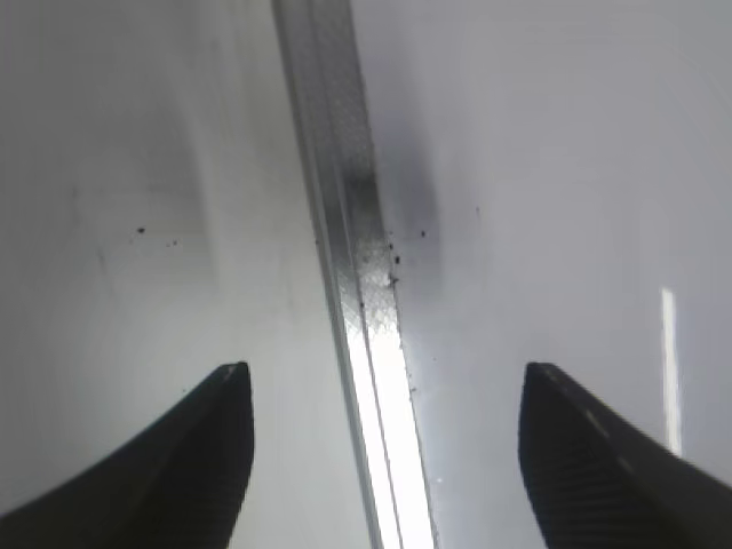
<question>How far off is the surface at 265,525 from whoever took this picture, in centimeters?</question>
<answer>~17.8 centimeters</answer>
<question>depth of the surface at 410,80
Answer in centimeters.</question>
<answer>~15.5 centimeters</answer>
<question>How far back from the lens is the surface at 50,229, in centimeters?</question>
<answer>~15.3 centimeters</answer>
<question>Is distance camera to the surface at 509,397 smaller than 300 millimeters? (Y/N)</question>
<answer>Y</answer>
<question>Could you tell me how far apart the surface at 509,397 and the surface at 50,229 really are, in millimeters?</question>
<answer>~142 millimeters</answer>
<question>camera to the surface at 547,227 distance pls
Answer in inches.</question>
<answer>~6.6 inches</answer>
